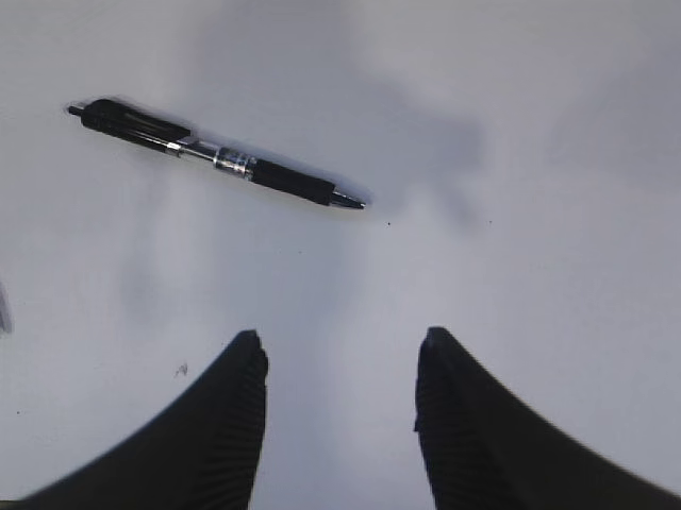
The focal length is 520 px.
The lateral move that lines the hand up with the pen at (112,117) is 10.3 centimeters left.
Along the tool axis, the pen at (112,117) sits beyond the tool tip by 15.1 centimeters.
